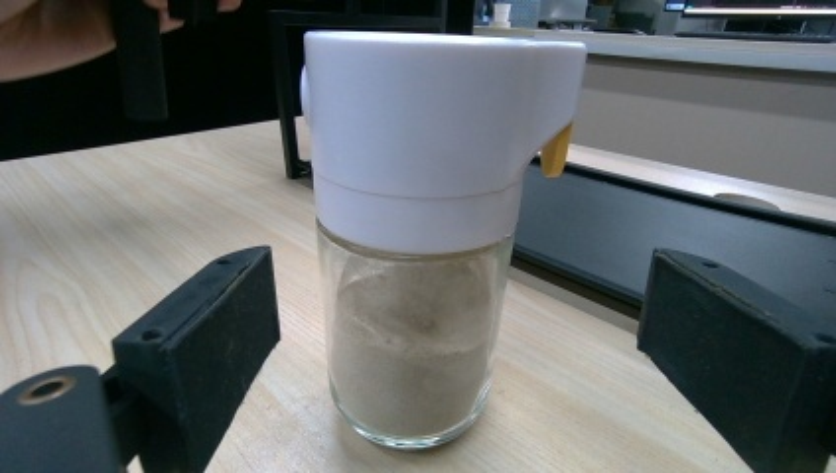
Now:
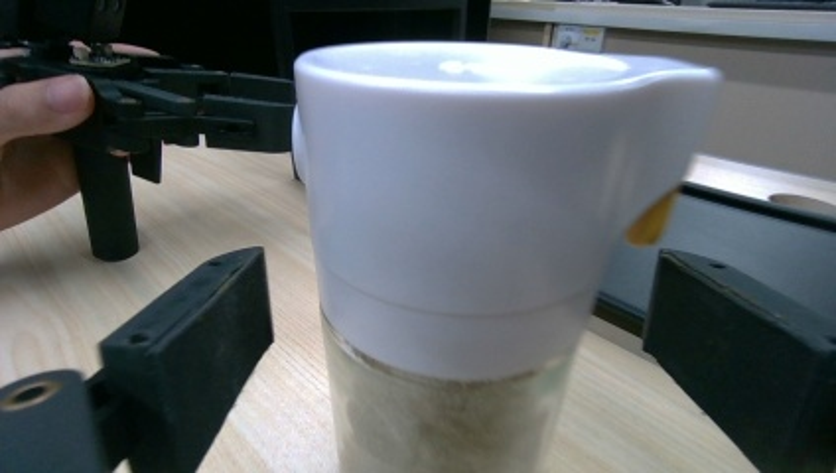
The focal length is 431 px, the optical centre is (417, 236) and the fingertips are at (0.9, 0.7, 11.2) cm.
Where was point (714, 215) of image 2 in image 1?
[681, 212]
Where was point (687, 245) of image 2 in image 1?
[665, 239]
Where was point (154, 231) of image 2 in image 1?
[156, 216]
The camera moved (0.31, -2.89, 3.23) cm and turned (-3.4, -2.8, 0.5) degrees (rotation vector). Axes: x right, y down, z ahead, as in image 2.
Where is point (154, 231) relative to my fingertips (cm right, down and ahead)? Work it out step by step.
In image 1: (156, 216)
Lens distortion: small
With the camera's turn undone = (156, 216) rotated by (3.4, 2.8, -0.5) degrees = (183, 193)
Disparity in y = 193 - 231 = -38 px
Pixels from centre = 193 - 236 = -43 px
Depth = (focal length * move down - pixels from centre * move ahead) / disparity = (431 * (-2.89) - (-43) * 3.23) / (-38) = (-1245.59 - (-138.89)) / (-38) = -1106.7 / (-38) = 29.1 cm
Right of the camera ≈ -17.9 cm
Down from the camera ≈ -0.3 cm
From the fingertips = (right, down, depth) - fingertips = (-17.9, -0.3, 29.1) - (0.9, 0.7, 11.2) = (-18.8, -1.0, 17.9) cm
Would closing now pinch that exact spot? no
